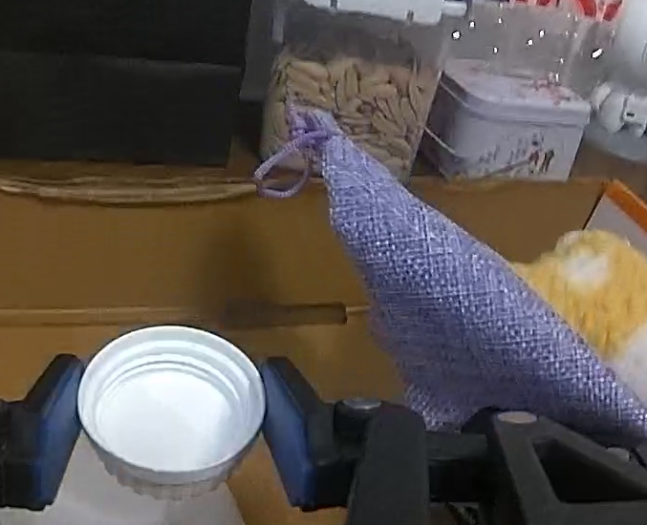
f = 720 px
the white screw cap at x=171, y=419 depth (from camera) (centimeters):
13.4
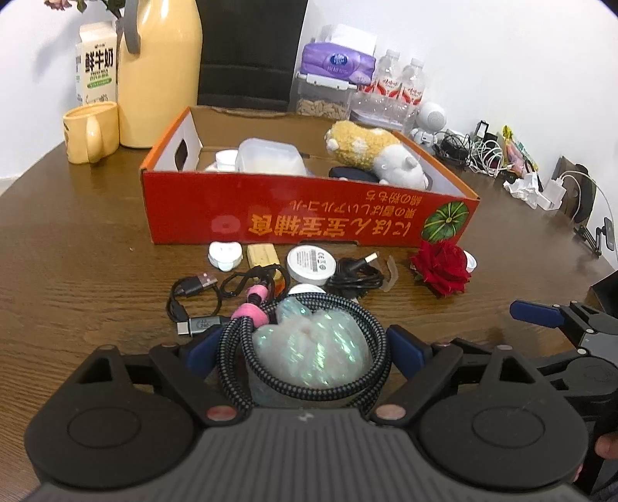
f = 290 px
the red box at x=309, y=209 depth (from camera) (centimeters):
23.3
